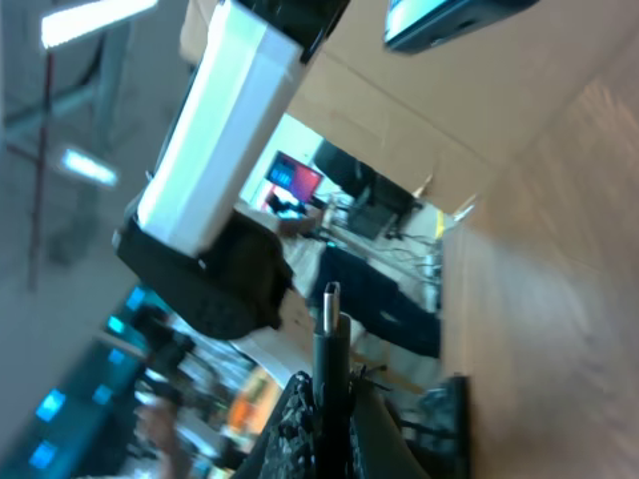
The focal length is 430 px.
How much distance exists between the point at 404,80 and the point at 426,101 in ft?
0.198

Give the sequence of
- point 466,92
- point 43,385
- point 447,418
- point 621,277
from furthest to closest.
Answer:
point 43,385 > point 466,92 > point 447,418 > point 621,277

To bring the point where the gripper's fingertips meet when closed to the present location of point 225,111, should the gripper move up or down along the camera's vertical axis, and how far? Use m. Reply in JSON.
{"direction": "up", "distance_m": 0.111}

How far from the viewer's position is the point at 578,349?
45.6 cm

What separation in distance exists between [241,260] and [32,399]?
5.213m

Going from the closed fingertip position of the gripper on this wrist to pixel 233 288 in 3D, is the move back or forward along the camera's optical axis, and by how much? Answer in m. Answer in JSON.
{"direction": "forward", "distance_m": 0.250}

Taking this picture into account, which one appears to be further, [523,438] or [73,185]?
[73,185]

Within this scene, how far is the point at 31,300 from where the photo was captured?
4.629 m

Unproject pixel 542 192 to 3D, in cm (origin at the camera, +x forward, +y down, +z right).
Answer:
(68.5, -7.7, 36.6)

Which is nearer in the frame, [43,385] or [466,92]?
[466,92]

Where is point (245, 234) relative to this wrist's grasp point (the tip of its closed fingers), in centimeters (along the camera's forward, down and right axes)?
(27.9, -3.8, -6.7)

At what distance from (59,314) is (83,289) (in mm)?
343

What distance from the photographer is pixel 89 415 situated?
4.656 metres

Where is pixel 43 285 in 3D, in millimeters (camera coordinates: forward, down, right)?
(4718, 486, -2914)

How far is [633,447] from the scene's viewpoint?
0.350 m

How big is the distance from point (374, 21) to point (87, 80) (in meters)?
4.099

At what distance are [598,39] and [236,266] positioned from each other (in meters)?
0.723

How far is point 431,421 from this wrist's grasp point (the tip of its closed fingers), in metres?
0.585

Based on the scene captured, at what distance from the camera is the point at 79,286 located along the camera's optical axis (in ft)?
16.104

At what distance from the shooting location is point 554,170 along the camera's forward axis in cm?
68.4

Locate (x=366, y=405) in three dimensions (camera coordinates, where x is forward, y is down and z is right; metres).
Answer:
(0.076, 0.029, 0.008)

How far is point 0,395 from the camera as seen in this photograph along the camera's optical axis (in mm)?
4325

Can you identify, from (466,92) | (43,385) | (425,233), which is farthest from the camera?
(43,385)

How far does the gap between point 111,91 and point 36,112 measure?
0.702 metres

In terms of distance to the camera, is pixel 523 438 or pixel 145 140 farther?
pixel 145 140

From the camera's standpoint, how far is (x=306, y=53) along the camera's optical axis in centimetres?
23.4

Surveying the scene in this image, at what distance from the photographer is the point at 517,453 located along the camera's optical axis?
1.510 ft
